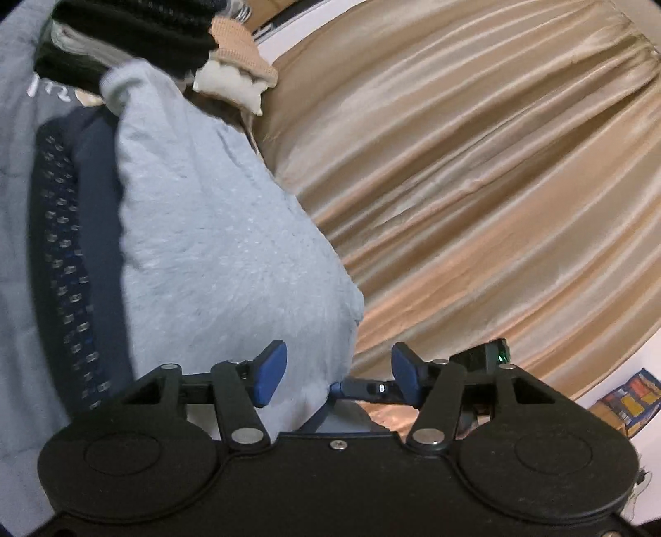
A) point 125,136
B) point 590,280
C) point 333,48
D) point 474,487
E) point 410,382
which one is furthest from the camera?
point 333,48

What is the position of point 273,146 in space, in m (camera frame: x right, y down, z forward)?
(-0.266, -0.513, 1.180)

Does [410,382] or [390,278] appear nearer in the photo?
[410,382]

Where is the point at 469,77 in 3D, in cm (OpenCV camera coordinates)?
(49.9, -74.0, 92.8)

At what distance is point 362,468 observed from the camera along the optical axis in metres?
0.052

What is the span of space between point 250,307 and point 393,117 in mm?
1055

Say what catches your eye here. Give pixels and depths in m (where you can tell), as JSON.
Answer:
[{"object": "navy dotted garment", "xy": [61, 255]}, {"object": "beige curtain", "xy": [474, 186], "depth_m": 0.893}, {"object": "folded light grey garment", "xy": [231, 248]}, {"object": "cream cloth", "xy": [231, 84], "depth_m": 1.037}]

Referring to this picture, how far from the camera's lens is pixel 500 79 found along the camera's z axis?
876 millimetres

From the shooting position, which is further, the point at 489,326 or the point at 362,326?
the point at 362,326

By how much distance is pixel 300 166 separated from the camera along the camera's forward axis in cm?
113.6

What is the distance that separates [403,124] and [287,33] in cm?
87.6

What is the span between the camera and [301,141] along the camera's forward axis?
3.711 ft

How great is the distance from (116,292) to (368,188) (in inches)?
38.86

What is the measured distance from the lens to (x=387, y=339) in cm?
103.3

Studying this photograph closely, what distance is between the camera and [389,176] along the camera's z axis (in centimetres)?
102.4

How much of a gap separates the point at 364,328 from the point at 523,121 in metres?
0.920

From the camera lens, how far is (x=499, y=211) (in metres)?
0.885

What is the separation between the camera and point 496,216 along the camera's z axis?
34.96 inches
